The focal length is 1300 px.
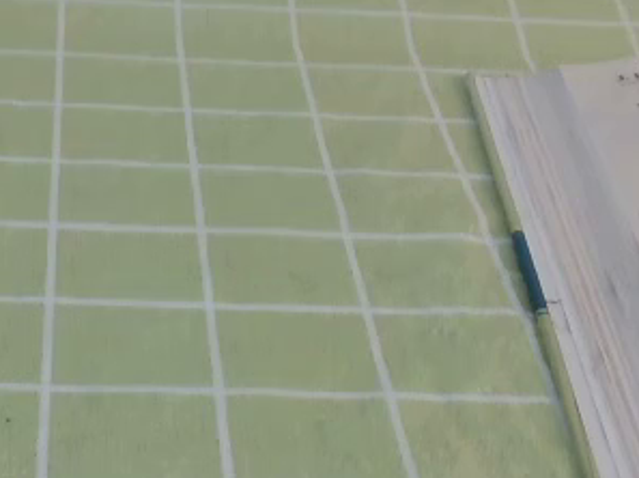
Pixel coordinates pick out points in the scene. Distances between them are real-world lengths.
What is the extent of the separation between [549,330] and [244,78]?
18.1cm

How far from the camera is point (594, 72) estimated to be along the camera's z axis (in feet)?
1.78

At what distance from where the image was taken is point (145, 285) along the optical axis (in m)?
0.41

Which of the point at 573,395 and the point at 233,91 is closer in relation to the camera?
the point at 573,395

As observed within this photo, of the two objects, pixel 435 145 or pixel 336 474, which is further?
pixel 435 145

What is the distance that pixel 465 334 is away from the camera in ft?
1.35

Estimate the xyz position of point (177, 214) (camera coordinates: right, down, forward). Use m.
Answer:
(-0.049, -0.009, 0.448)

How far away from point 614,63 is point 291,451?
260 mm

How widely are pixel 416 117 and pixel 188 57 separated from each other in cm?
9.8

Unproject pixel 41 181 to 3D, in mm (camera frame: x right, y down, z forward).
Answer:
(-98, -21, 454)

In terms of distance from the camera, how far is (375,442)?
0.36 metres

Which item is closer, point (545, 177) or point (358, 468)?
point (358, 468)

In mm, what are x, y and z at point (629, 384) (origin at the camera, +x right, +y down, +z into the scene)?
(90, 43, 393)

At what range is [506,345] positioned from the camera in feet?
1.34

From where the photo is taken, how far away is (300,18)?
58.0 centimetres

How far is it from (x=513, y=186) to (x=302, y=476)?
0.17 metres

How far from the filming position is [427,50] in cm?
56.9

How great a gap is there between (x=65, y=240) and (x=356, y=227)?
3.95 inches

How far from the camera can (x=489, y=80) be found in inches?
21.55

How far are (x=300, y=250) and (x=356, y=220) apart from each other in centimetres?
2.8

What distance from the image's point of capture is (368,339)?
0.40m
